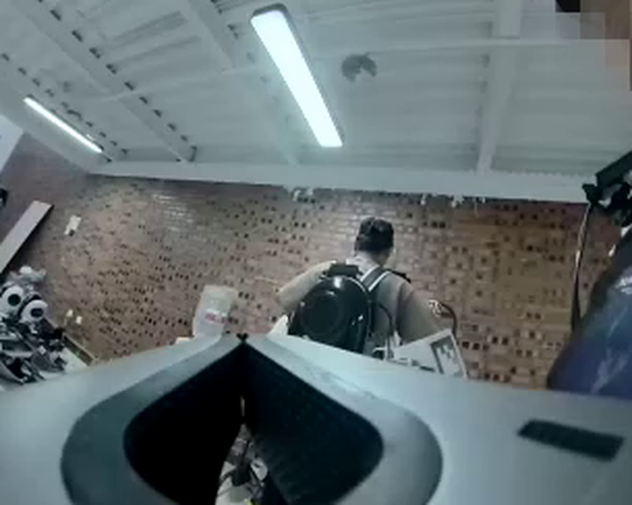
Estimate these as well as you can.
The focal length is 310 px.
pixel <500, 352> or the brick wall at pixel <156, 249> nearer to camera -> pixel <500, 352>
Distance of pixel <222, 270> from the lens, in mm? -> ~2917 millimetres
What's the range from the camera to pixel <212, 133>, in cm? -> ~316.5 centimetres
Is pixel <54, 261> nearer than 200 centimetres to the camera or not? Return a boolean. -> false
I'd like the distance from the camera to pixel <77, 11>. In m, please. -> ~1.504 metres
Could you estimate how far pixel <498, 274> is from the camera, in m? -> ~2.268 metres
